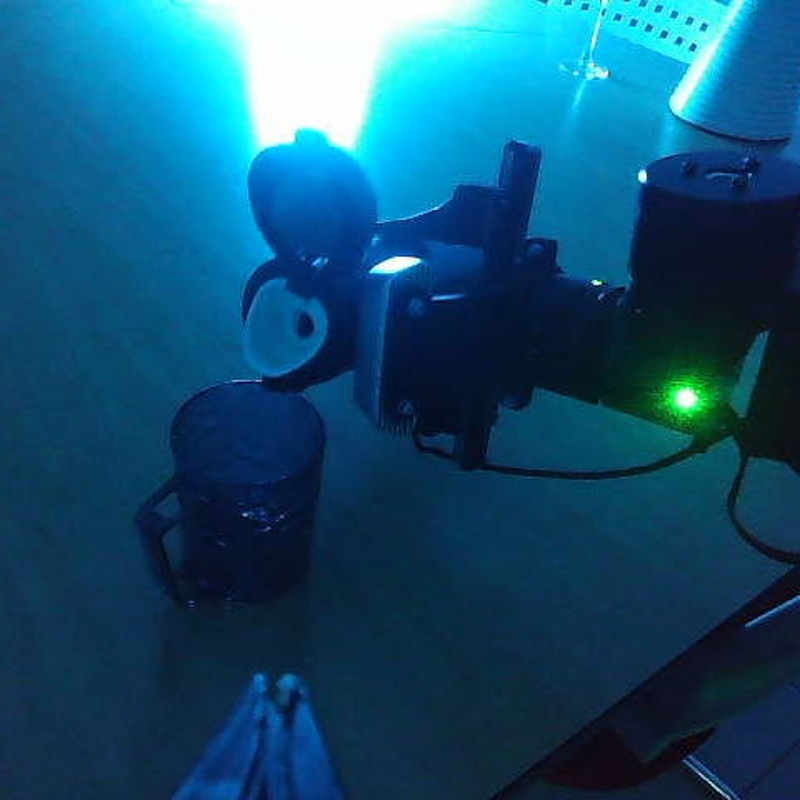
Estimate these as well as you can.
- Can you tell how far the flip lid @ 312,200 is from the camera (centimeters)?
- 32.2 centimeters
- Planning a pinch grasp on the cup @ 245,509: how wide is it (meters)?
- 0.079 meters
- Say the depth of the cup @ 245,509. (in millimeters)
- 365 millimeters
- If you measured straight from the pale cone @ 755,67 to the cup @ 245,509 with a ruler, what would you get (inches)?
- 38.1 inches
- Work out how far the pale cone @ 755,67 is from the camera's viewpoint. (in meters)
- 0.976 meters
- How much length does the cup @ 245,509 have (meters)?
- 0.121 meters
